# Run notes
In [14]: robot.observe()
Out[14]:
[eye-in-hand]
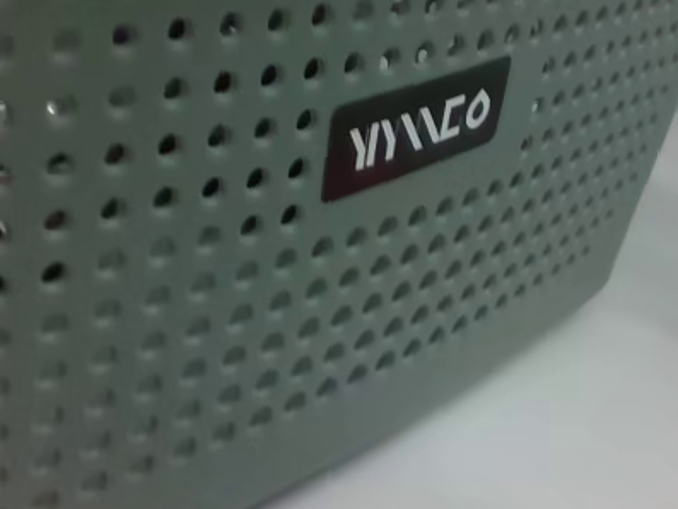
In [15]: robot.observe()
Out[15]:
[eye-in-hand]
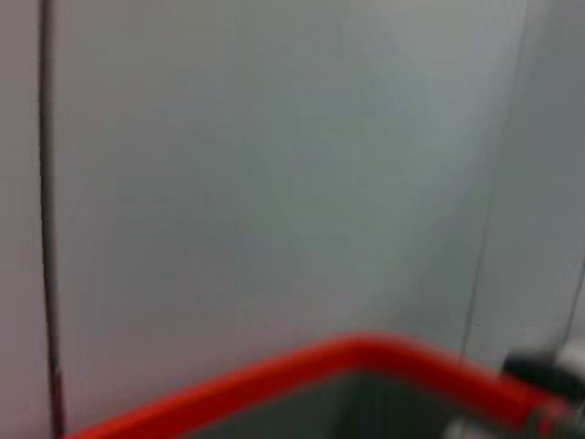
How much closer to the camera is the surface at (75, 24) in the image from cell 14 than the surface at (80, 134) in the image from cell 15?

9.4 cm

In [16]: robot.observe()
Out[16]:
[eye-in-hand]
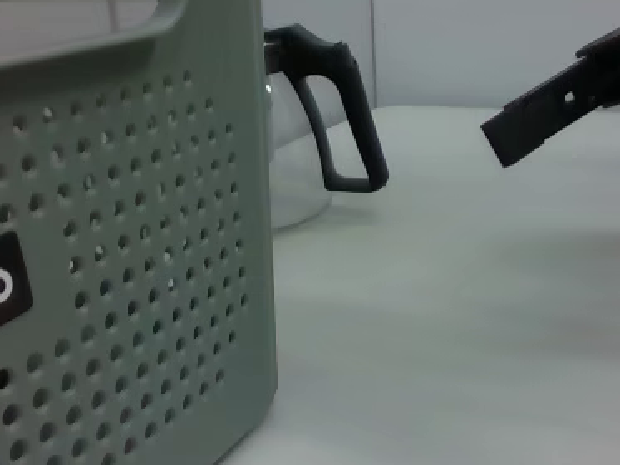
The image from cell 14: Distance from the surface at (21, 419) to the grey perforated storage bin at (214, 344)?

about 4.2 cm

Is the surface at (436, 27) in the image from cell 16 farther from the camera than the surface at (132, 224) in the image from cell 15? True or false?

true

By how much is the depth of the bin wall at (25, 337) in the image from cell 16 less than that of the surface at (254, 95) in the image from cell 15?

4.2 cm

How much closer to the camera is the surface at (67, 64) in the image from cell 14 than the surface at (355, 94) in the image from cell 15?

20.0 cm

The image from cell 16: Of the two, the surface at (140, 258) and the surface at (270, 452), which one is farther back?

the surface at (270, 452)

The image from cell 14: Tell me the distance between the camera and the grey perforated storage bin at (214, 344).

about 21.0 cm

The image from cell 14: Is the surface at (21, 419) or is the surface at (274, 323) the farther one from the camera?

the surface at (274, 323)

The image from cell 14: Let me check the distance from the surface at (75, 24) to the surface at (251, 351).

about 8.8 cm

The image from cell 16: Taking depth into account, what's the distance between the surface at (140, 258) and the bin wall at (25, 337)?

about 4.9 cm

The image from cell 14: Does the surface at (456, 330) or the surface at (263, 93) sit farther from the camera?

the surface at (456, 330)

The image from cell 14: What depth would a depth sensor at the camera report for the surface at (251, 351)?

about 21.9 cm

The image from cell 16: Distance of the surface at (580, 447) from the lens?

about 36.2 cm

